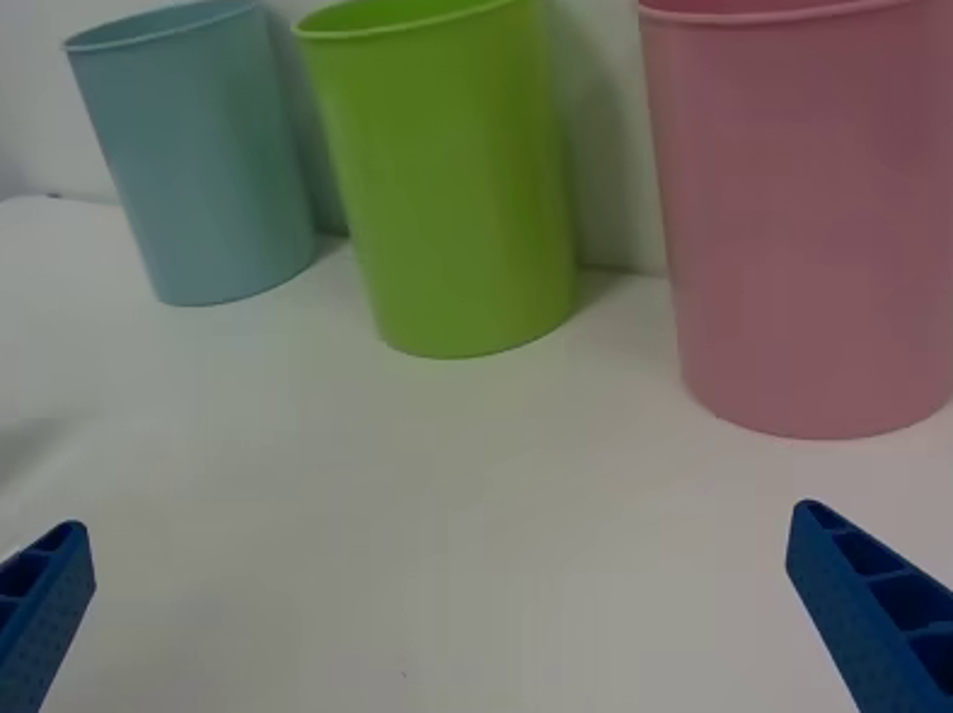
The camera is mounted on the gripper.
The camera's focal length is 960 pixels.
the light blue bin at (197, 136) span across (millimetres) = 140
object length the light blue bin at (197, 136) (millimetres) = 259
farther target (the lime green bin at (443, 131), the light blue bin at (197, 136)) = light blue bin
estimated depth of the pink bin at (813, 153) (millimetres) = 406
